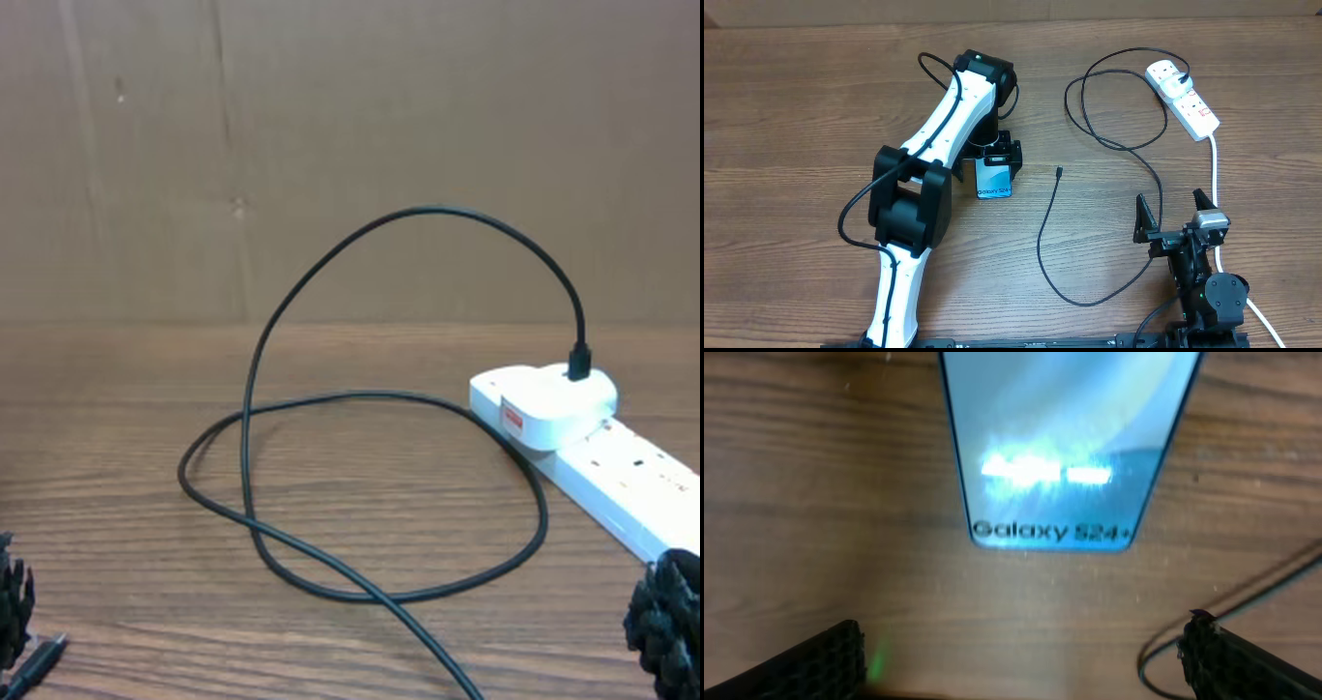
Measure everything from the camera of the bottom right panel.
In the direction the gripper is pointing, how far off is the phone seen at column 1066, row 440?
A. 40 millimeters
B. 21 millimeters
A
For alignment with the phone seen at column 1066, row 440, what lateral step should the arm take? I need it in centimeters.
1.9 centimeters to the right
